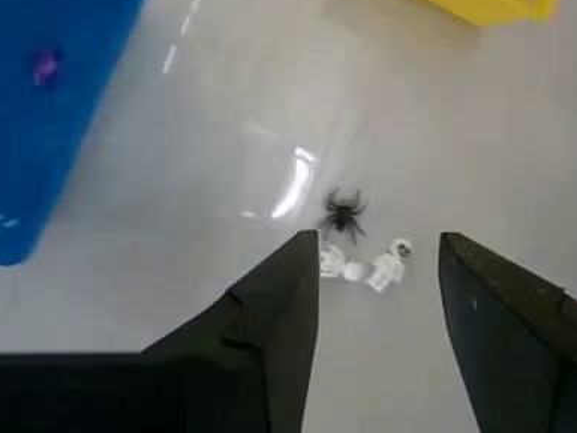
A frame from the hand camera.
If a scanner bar swept this photo starting at its right side, which would it pass over later, the small purple trinket at (x=48, y=59) or the black spider at (x=343, y=209)?
Answer: The small purple trinket
Which way do you tap the small purple trinket at (x=48, y=59), right or left in this view, to open the gap between it and the black spider at (x=343, y=209)?
Answer: Left
